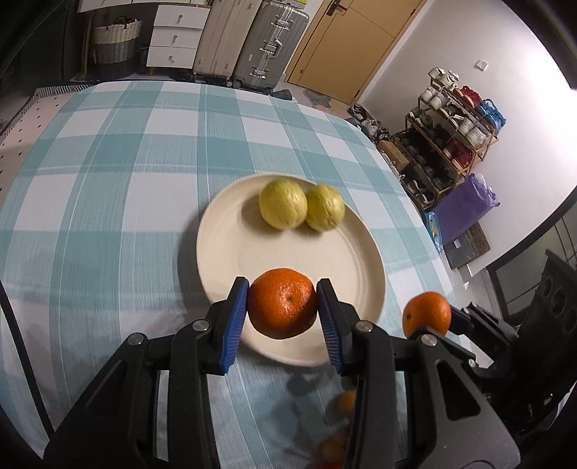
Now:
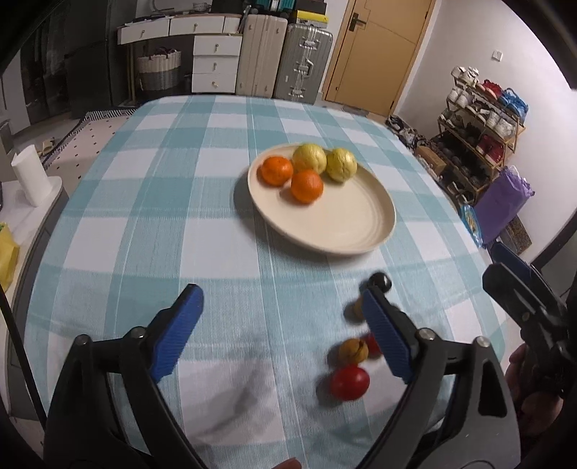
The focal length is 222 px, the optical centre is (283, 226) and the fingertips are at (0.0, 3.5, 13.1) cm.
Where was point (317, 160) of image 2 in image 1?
[295, 210]
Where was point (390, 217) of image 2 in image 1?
[379, 279]
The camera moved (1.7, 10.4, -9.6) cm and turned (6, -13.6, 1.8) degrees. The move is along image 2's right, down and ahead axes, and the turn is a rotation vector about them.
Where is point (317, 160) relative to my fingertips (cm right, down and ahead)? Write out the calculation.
Match in image 1: (295, 210)
Lens distortion: small
Corrected for the turn = (295, 210) rotated by (-6, 13.6, -1.8) degrees = (349, 232)
Disparity in y = 232 - 160 = 72 px
Pixels from centre = 232 - 226 = 6 px
Depth = (focal length * move down - pixels from centre * move ahead) / disparity = (222 * 10.4 - 6 * (-9.6)) / 72 = (2308.8 - (-57.6)) / 72 = 2366.4 / 72 = 32.9 cm
Right of the camera: about 5.2 cm
Down from the camera: about -10.1 cm
Offset = (right, down, depth) - fingertips = (5.2, -10.1, 32.9) - (0.0, 3.5, 13.1) = (5.2, -13.6, 19.8) cm
If I closed now, would that point be between the fingertips? no
